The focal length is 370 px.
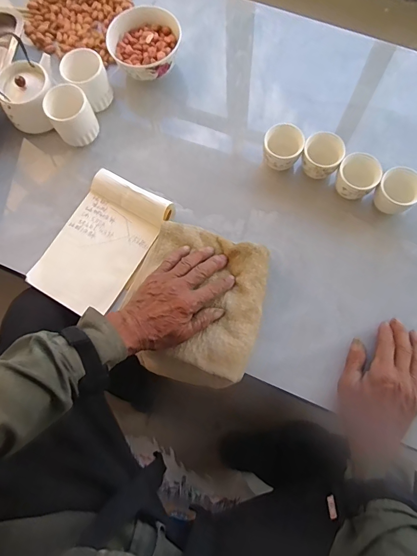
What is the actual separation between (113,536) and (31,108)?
0.582 metres

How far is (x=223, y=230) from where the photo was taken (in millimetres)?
555

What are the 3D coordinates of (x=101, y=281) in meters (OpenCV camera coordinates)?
(-0.155, 0.005, 0.539)

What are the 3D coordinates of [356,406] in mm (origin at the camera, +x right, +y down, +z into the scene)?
(180, 157, 453)

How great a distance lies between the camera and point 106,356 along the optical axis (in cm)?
41.7

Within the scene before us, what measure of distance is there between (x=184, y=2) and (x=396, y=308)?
641mm

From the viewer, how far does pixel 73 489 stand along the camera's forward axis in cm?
44.2

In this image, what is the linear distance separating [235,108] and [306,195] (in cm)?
19.1

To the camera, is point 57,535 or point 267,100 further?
point 267,100

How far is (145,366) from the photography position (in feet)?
1.768

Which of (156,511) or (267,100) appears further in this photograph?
(267,100)

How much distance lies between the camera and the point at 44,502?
0.434 m

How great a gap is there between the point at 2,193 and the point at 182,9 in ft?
1.499

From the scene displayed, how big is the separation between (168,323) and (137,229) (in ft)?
0.553

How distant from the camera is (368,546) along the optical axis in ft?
1.142

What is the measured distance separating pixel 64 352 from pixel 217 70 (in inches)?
20.58

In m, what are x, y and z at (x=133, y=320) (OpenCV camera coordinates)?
(-0.091, 0.051, 0.454)

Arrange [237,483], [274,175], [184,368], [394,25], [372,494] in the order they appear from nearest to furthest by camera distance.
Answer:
[372,494], [184,368], [274,175], [237,483], [394,25]

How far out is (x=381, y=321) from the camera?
511mm

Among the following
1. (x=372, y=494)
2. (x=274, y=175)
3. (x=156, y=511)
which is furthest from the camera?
(x=274, y=175)

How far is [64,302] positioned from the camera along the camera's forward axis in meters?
0.534

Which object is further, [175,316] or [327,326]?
[327,326]

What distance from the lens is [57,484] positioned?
0.445 m
